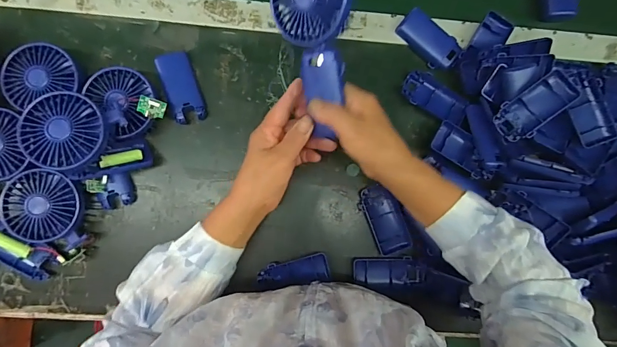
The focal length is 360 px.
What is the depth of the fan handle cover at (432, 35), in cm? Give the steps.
Edge pixels: (403, 19), (454, 62)
Real span ≈ 9.4 cm
Apparent span = √((454 − 403)² + (62 − 19)²) = 67 px
Distance = focal length × real span ÷ apparent span = 360 × 9.4 ÷ 67 = 50.5 cm
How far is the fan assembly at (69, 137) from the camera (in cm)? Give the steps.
Edge pixels: (16, 132), (109, 132)
Real span ≈ 11.1 cm
Apparent span = 109 − 16 = 93 px
Distance = focal length × real span ÷ apparent span = 360 × 11.1 ÷ 93 = 43.0 cm
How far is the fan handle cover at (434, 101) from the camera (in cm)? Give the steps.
Edge pixels: (403, 80), (465, 115)
Real span ≈ 9.8 cm
Apparent span = √((465 − 403)² + (115 − 80)²) = 71 px
Distance = focal length × real span ÷ apparent span = 360 × 9.8 ÷ 71 = 49.7 cm
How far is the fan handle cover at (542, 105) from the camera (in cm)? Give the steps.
Edge pixels: (502, 134), (572, 77)
Real span ≈ 11.2 cm
Apparent span = √((572 − 502)² + (134 − 77)²) = 90 px
Distance = focal length × real span ÷ apparent span = 360 × 11.2 ÷ 90 = 44.8 cm
